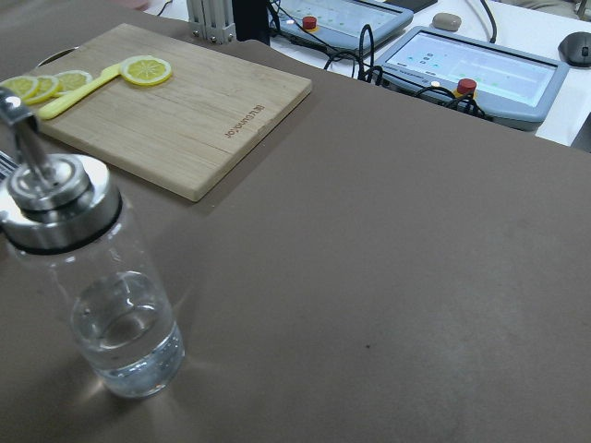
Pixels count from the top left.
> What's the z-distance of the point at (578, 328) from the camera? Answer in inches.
13
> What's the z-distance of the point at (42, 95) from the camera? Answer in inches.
20
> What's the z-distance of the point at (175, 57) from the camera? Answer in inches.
23
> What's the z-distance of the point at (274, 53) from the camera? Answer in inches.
24
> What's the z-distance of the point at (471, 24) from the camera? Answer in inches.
37
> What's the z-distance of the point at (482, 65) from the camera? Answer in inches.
30
